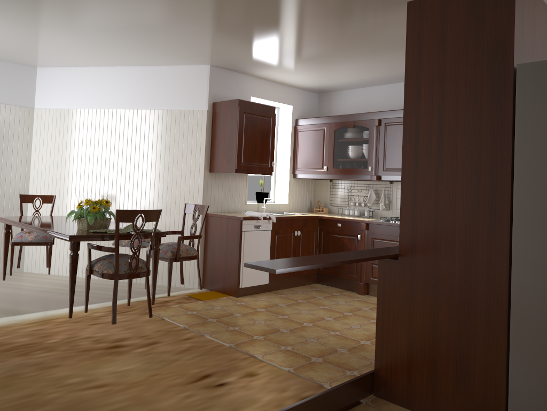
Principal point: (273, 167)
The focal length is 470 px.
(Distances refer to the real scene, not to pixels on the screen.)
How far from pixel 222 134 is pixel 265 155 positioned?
0.52 metres

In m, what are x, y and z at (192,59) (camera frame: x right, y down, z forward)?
(-0.87, -1.15, 5.04)

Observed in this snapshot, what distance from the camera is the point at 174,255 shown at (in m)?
3.92

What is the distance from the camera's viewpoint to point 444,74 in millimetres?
2443

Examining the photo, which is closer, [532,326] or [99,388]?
[532,326]

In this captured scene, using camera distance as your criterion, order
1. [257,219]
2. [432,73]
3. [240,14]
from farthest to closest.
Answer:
[257,219], [240,14], [432,73]

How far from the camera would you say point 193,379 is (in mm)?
2748

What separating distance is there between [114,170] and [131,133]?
47 cm

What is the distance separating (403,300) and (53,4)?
10.7 feet

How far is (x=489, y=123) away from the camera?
2268mm

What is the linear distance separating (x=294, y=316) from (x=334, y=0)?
2.63m

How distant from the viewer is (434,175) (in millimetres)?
2447

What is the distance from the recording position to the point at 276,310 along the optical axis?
4.35m

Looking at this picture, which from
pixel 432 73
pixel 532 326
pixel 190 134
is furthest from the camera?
pixel 190 134

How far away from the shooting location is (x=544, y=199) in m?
2.08

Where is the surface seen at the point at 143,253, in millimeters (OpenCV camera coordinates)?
(-1455, 963, 5281)

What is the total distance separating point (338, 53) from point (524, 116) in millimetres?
2611

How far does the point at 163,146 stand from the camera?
529cm

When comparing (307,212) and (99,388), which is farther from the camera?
(307,212)

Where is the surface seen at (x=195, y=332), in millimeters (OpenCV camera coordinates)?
(-596, 1258, 3619)

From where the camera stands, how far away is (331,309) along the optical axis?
176 inches

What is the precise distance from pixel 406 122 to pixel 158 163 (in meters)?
3.38

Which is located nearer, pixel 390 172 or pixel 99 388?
pixel 99 388
